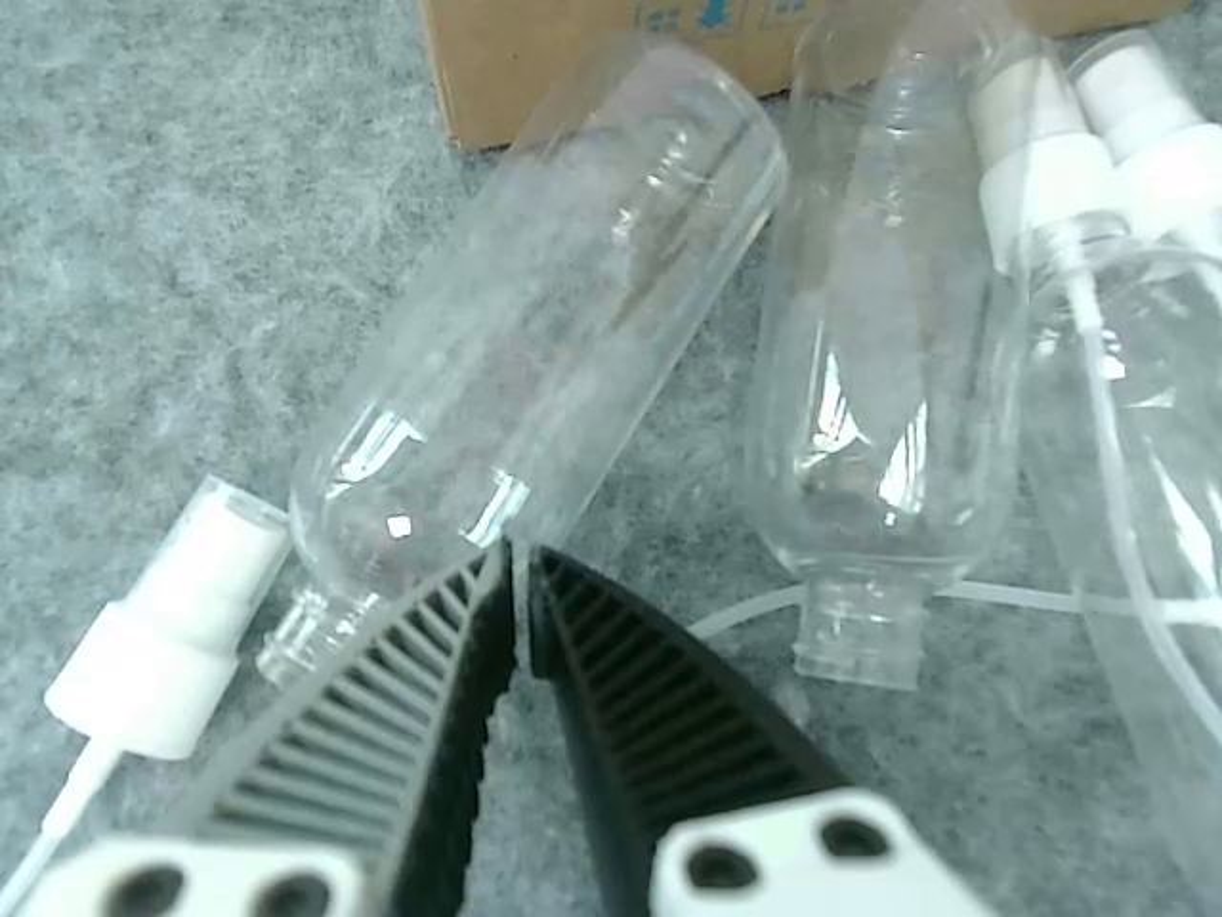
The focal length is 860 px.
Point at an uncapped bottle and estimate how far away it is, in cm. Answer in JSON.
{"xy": [535, 342], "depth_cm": 16.5}
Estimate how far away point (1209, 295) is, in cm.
17.6
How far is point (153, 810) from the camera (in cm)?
15.5
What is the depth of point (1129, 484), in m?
0.165
